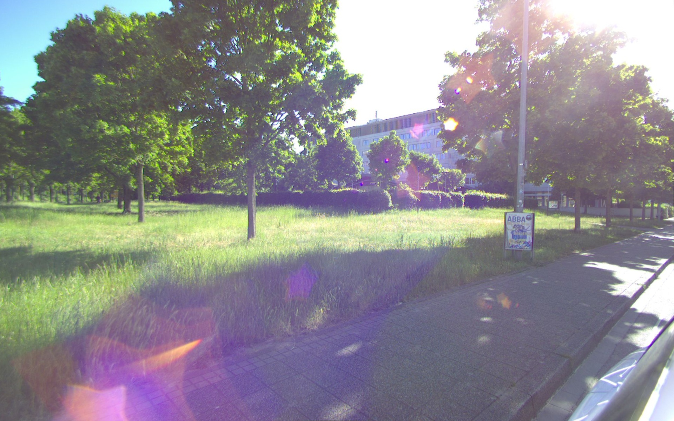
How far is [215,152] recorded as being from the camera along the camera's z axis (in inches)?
386

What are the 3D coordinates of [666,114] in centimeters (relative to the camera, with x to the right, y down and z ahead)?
(1928, -512, 2011)

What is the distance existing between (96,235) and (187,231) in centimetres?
292

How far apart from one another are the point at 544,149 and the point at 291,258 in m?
9.48

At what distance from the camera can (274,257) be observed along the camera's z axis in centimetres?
626

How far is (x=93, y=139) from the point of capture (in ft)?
51.7

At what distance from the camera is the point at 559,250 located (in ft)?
34.2

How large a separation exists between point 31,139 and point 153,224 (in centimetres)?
1660

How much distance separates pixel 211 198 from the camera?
5809cm

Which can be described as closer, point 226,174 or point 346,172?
point 226,174

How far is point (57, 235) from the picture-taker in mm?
9880

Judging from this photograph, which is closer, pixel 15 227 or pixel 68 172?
pixel 15 227

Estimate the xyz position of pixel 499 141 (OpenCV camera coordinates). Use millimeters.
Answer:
(4933, -1861, 10307)

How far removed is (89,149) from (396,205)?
23.6 metres

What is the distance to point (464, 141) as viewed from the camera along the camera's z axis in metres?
12.6

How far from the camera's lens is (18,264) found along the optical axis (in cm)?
615

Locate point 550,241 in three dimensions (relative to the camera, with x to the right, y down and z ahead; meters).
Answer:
(7.88, 1.20, 12.58)

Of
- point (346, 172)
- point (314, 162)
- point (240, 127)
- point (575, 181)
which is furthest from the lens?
point (314, 162)

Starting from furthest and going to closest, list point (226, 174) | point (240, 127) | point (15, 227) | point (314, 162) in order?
1. point (314, 162)
2. point (226, 174)
3. point (15, 227)
4. point (240, 127)

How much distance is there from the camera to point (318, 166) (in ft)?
131

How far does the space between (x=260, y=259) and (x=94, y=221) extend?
1163 centimetres

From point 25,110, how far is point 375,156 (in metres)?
27.2
